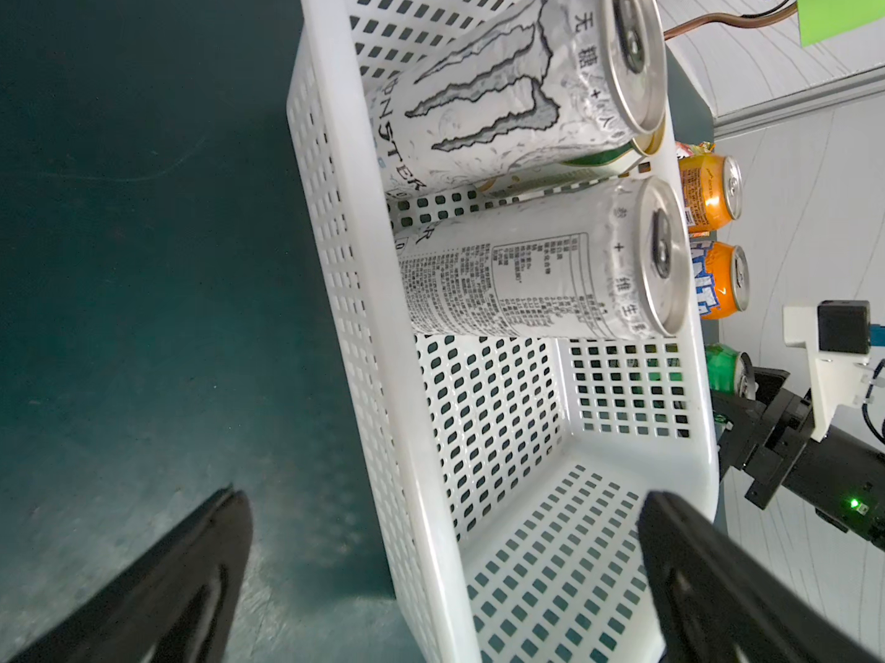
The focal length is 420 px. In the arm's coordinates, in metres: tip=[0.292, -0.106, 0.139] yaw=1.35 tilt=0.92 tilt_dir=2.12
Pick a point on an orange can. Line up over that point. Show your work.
Orange can: at (718, 259)
Where the gripper would land: (252, 425)
Error right in the image ≈ 0.326 m
Error up in the image ≈ 0.094 m
Image right, in the arm's axes = (cos(yaw), sin(yaw)) = (cos(1.35), sin(1.35)) = (0.219, 0.976)
Image up, in the arm's axes = (-sin(yaw), cos(yaw)) = (-0.976, 0.219)
Move = error right * image right + error up * image up = 0.326 * (0.219, 0.976) + 0.094 * (-0.976, 0.219) = (-0.020, 0.339) m
Target = tip + move = (0.292, -0.106) + (-0.020, 0.339) = (0.272, 0.233) m
Length of the move = sqrt((-0.020)^2 + 0.339^2) = 0.340 m
Already lined up (within 0.02 m)? 0.340 >= 0.02, so no
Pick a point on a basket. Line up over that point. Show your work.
Basket: at (520, 437)
Where the gripper would land: (252, 425)
Error right in the image ≈ 0.191 m
Error up in the image ≈ -0.035 m
Image right, in the arm's axes = (cos(yaw), sin(yaw)) = (cos(1.35), sin(1.35)) = (0.219, 0.976)
Image up, in the arm's axes = (-sin(yaw), cos(yaw)) = (-0.976, 0.219)
Move = error right * image right + error up * image up = 0.191 * (0.219, 0.976) + (-0.035) * (-0.976, 0.219) = (0.076, 0.179) m
Target = tip + move = (0.292, -0.106) + (0.076, 0.179) = (0.368, 0.073) m
Length of the move = sqrt(0.076^2 + 0.179^2) = 0.194 m
Already lined up (within 0.02 m)? 0.194 >= 0.02, so no
